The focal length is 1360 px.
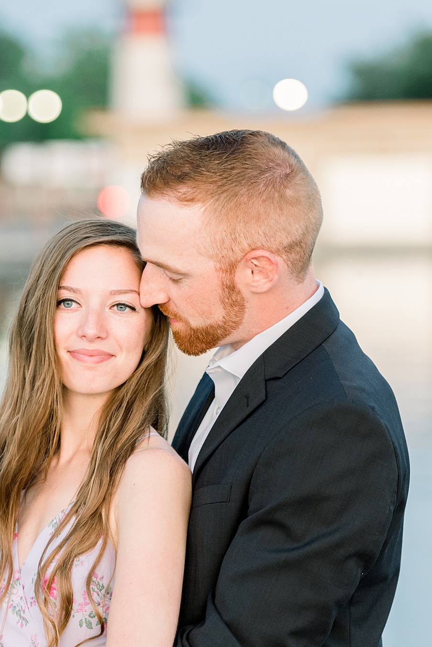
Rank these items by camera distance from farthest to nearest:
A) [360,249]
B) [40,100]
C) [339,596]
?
[40,100] > [360,249] > [339,596]

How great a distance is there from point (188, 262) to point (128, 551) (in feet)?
1.48

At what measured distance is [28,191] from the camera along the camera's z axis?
56.7 meters

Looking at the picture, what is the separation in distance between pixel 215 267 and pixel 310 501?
398 mm

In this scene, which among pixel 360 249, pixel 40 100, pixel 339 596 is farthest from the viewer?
pixel 40 100

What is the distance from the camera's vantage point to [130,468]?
2125mm

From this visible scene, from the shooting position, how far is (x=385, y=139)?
38.7m

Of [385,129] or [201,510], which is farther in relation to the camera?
[385,129]

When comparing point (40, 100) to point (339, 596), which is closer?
point (339, 596)

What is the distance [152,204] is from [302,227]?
0.23 metres

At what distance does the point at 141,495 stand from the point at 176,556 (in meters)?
0.11

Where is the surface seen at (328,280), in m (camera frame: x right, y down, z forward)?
(2.21, -0.84, 26.97)

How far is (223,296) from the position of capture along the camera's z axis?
2.14 m

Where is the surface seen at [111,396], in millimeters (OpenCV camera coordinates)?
(-178, 124, 2307)

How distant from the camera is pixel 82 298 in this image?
2.26 meters

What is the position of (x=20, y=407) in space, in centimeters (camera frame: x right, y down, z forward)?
(-33, 14, 231)

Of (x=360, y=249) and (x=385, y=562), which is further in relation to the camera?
(x=360, y=249)

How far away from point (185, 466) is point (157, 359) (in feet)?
0.91

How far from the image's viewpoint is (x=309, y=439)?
1.97m

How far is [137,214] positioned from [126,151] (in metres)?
38.7

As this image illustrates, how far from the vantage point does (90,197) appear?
4879cm

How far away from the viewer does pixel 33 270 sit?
2295 millimetres

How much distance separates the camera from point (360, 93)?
62.9 meters
